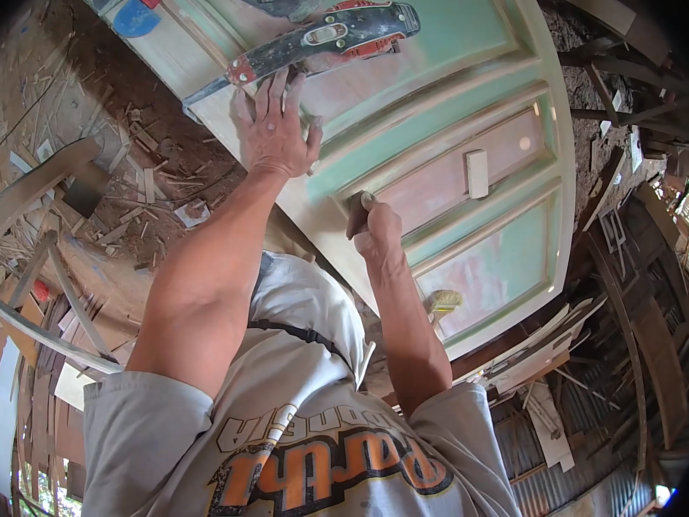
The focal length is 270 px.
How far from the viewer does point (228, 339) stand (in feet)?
0.674

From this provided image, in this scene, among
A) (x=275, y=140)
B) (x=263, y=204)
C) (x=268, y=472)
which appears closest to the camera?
(x=268, y=472)

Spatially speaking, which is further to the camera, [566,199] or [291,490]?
[566,199]

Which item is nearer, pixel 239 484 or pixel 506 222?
pixel 239 484

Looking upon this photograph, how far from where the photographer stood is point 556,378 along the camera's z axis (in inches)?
89.19

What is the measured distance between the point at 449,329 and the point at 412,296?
23.46 inches

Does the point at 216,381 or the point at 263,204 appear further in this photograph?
the point at 263,204

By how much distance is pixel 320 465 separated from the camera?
160 mm

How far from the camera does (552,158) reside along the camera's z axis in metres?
0.497

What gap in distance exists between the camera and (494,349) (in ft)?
3.861

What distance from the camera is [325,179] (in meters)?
0.471

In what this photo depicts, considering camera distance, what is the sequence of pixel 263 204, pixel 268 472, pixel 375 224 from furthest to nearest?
pixel 375 224 > pixel 263 204 > pixel 268 472

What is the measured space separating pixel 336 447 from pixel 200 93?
402 mm

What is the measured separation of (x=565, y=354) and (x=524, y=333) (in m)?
0.755

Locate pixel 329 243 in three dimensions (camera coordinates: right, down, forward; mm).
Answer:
(-30, -32, 557)

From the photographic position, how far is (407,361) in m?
0.367

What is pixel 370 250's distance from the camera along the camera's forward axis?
1.382 ft

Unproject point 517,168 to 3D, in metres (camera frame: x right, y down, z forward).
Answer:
(0.419, -0.219, 0.512)

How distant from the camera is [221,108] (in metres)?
0.351

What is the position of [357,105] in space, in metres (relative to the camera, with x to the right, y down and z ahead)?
(0.025, -0.261, 0.400)

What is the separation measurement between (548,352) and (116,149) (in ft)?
8.897

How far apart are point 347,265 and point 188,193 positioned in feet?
3.452

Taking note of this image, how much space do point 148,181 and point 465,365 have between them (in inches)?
76.70
